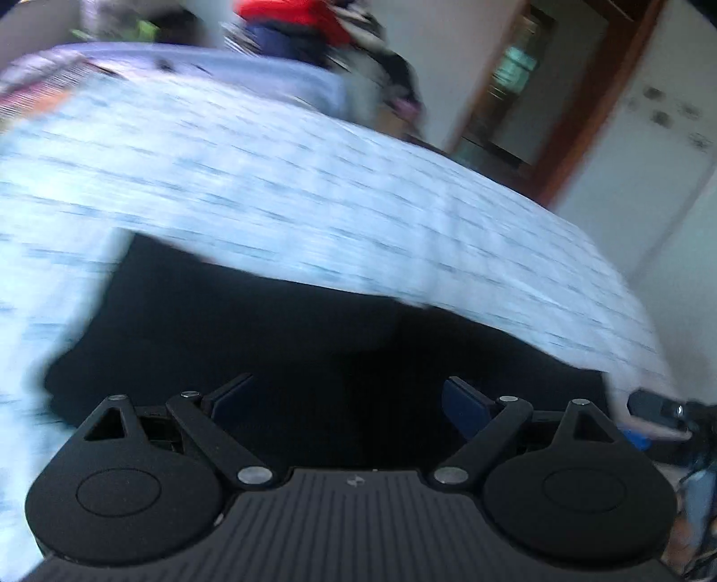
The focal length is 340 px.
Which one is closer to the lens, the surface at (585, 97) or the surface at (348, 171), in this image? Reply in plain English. The surface at (348, 171) is in front.
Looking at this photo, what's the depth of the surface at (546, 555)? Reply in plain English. I'd say 1.4 inches.
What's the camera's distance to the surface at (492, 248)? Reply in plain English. It's about 17.6 inches away.
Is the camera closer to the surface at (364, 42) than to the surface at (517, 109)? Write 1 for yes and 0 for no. 1
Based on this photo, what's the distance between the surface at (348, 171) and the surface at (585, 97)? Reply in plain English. About 97.3 inches apart.
